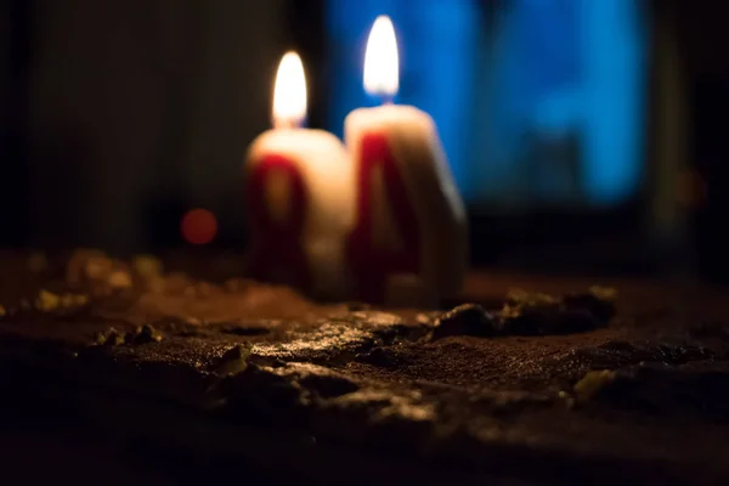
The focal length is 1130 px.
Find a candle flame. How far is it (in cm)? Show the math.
Position in the image: (382, 60)
Edges: (380, 95), (382, 16)
Size in the image = sqrt((382 - 380)**2 + (95 - 16)**2) = 79 px
Physical size ~ 1.8 cm
Depth = focal length * physical size / size in the image = 1130 * 1.8 / 79 = 25.7 cm
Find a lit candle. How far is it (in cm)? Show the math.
Position in the image: (400, 193)
Edges: (378, 18), (417, 303)
Size in the image = sqrt((417 - 378)**2 + (303 - 18)**2) = 288 px
Physical size ~ 6.4 cm
Depth = focal length * physical size / size in the image = 1130 * 6.4 / 288 = 25.1 cm
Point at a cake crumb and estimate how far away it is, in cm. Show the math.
Position in the image: (58, 301)
Edges: (35, 301), (88, 300)
Size in the image = sqrt((88 - 35)**2 + (301 - 300)**2) = 53 px
Physical size ~ 1.1 cm
Depth = focal length * physical size / size in the image = 1130 * 1.1 / 53 = 23.5 cm
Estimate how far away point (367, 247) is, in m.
0.257
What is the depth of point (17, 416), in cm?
19.0
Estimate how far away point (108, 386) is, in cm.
18.5
